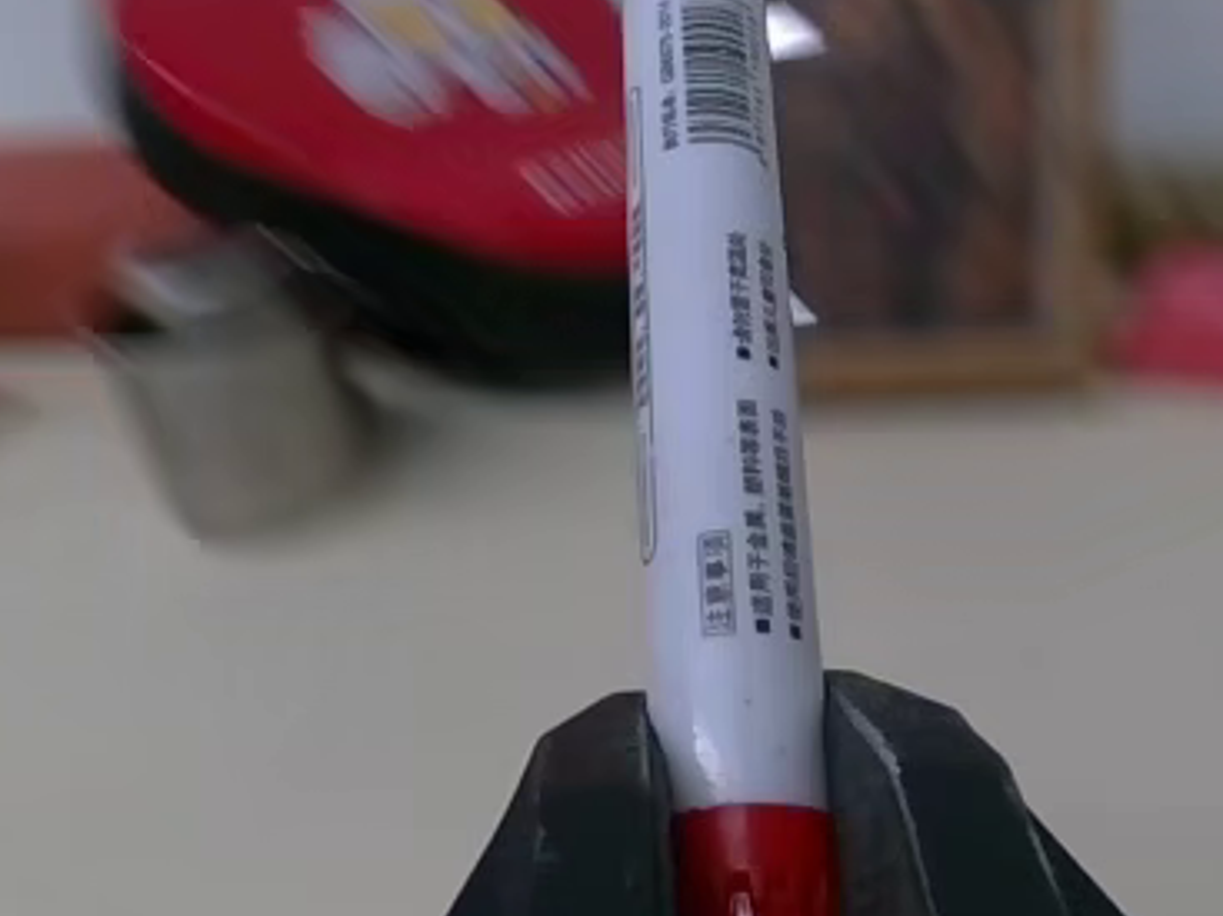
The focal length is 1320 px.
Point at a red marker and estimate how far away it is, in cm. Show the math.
Position in the image: (728, 534)
Edges: (647, 602), (810, 592)
Apparent span = √((810 − 647)² + (602 − 592)²) = 163 px
Actual span ≈ 1.2 cm
Distance from the camera = focal length × actual span ÷ apparent span = 1320 × 1.2 ÷ 163 = 9.7 cm
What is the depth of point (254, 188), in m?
0.406
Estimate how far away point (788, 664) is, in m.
0.095
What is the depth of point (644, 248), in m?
0.118
